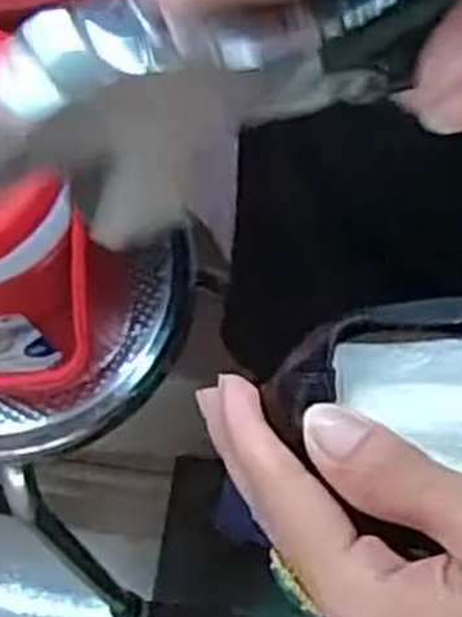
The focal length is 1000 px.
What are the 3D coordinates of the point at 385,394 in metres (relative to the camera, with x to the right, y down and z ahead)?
(0.043, 0.024, 0.282)

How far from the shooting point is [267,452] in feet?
0.914

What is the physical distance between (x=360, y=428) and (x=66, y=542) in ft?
1.939

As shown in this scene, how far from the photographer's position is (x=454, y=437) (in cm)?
27.7

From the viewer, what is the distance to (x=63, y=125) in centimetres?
52.1

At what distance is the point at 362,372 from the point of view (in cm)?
28.3

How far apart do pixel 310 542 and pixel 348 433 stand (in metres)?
0.031

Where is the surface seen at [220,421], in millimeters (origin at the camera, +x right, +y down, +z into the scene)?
(-3, 34, 299)

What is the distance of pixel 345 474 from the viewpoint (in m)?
0.258

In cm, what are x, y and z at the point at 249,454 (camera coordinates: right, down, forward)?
(0.5, 4.0, 28.0)

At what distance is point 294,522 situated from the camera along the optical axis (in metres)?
0.264

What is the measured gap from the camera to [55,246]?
545mm

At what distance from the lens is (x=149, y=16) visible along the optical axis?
154 millimetres

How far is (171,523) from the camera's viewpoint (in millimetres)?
1148
